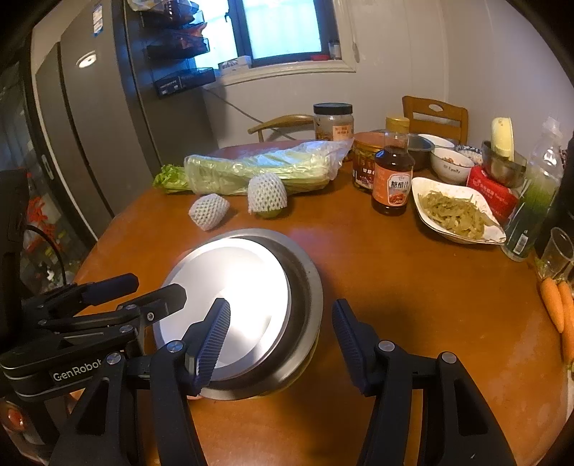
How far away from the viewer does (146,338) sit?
0.212 meters

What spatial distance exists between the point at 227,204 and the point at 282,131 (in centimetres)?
110.4

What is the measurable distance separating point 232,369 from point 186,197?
429mm

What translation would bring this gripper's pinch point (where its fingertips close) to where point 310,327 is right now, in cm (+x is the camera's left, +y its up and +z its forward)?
(-1.6, -1.6, 0.4)

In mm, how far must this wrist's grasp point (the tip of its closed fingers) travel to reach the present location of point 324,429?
121

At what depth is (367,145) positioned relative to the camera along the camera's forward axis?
1.048ft

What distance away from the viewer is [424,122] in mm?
842

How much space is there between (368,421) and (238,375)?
122mm

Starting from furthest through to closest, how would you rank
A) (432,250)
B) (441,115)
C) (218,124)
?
(218,124) > (441,115) > (432,250)

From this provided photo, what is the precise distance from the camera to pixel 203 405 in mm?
157

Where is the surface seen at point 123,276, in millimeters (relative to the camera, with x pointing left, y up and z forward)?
(145, -29, 163)

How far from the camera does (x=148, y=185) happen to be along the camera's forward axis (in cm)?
83.8

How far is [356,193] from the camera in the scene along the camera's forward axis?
0.378 meters

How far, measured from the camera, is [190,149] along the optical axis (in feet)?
3.479

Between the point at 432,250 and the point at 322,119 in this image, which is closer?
the point at 432,250

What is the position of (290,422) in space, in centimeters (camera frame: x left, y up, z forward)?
(-0.6, -14.9, 14.3)

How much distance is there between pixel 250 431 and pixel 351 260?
221mm

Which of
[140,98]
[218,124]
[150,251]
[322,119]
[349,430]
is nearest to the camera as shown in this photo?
[349,430]

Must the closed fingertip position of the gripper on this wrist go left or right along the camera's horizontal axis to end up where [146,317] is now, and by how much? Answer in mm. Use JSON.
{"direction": "left", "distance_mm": 80}

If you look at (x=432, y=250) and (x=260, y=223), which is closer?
(x=432, y=250)

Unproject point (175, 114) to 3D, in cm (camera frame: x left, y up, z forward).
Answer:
(54.7, 66.5, 88.7)

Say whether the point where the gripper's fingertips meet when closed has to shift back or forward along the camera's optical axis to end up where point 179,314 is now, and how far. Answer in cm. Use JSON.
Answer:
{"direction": "forward", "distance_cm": 2.1}

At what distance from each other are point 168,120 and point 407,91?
1.335m

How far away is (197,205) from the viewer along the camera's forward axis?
326mm

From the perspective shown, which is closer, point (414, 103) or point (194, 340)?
point (194, 340)

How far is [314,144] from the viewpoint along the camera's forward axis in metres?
0.345

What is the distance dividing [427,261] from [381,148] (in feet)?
0.621
